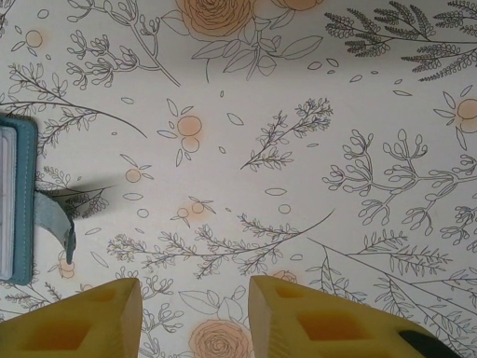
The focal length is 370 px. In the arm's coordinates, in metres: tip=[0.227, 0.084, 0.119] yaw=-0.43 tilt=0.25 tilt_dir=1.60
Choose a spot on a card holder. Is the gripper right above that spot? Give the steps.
Card holder: at (21, 211)
Spot straight below the gripper: (214, 177)
Offset right in the picture ≈ -0.112 m
Offset up in the picture ≈ -0.020 m
Picture right, in the arm's axes = (cos(yaw), sin(yaw)) = (cos(-0.43), sin(-0.43)) = (0.909, -0.417)
Picture up, in the arm's axes = (-sin(yaw), cos(yaw)) = (0.417, 0.909)
Move = offset right × picture right + offset up × picture up = -0.112 × (0.909, -0.417) + (-0.020) × (0.417, 0.909) = (-0.110, 0.029) m
Goal = tip + move = (0.227, 0.084) + (-0.110, 0.029) = (0.117, 0.113) m
Distance to move = √((-0.110)² + 0.029²) = 0.114 m
Lined up (within 0.02 m)? 0.114 ≥ 0.02, so no
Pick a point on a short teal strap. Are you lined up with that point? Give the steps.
Short teal strap: at (61, 222)
Spot straight below the gripper: (214, 177)
Offset right in the picture ≈ -0.083 m
Offset up in the picture ≈ -0.023 m
Picture right, in the arm's axes = (cos(yaw), sin(yaw)) = (cos(-0.43), sin(-0.43)) = (0.909, -0.417)
Picture up, in the arm's axes = (-sin(yaw), cos(yaw)) = (0.417, 0.909)
Move = offset right × picture right + offset up × picture up = -0.083 × (0.909, -0.417) + (-0.023) × (0.417, 0.909) = (-0.085, 0.014) m
Goal = tip + move = (0.227, 0.084) + (-0.085, 0.014) = (0.142, 0.098) m
Distance to move = √((-0.085)² + 0.014²) = 0.086 m
Lined up (within 0.02 m)? 0.086 ≥ 0.02, so no
